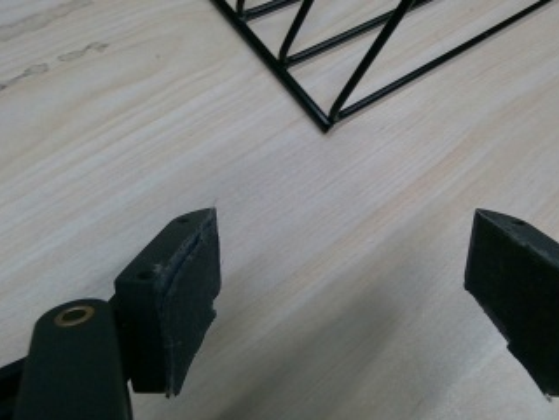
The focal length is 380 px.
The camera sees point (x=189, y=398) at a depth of 4.3 inches.
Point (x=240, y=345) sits 4.6 inches from the camera.
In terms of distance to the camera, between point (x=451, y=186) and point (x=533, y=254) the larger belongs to point (x=451, y=186).
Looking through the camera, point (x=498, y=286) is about 3.2 inches away.
